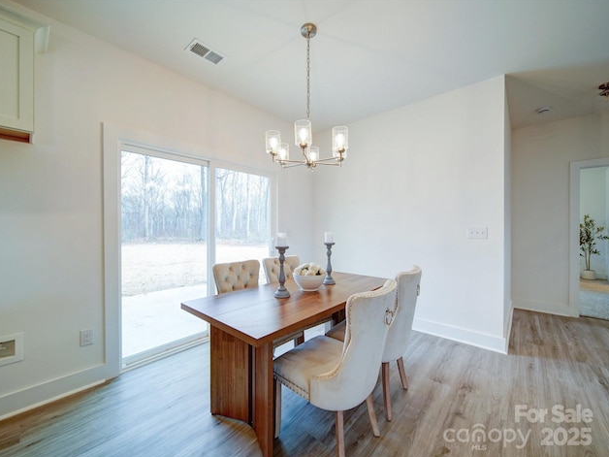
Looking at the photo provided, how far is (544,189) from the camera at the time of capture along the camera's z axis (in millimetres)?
3809

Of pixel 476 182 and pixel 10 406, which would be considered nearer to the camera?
pixel 10 406

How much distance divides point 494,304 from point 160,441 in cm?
315

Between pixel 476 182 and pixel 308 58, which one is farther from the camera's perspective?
pixel 476 182

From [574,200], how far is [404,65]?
336cm

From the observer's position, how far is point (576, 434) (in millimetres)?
1531

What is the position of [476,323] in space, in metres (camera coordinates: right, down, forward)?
(1.91, 1.06, 2.73)

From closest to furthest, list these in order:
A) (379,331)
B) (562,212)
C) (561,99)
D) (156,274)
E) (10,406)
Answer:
1. (379,331)
2. (10,406)
3. (156,274)
4. (561,99)
5. (562,212)

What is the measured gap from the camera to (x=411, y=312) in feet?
5.72

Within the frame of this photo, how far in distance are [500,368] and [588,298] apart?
3.78 m

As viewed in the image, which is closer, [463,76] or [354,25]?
[354,25]

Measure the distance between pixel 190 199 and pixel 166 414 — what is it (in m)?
1.97

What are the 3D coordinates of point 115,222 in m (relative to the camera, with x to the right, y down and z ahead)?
(-1.65, -0.05, 2.15)

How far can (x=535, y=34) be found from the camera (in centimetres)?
200

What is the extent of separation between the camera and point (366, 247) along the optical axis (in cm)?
364

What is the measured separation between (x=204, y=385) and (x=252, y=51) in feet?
9.63

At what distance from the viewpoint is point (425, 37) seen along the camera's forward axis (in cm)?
205

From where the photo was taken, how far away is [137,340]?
237cm

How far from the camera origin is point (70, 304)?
76.4 inches

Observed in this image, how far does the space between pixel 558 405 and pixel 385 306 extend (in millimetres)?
1767

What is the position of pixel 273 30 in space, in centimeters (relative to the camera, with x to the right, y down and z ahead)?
(-25, -160, 200)

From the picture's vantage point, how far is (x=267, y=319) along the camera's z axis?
4.60 feet

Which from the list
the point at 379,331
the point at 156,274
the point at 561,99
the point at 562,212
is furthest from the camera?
the point at 562,212
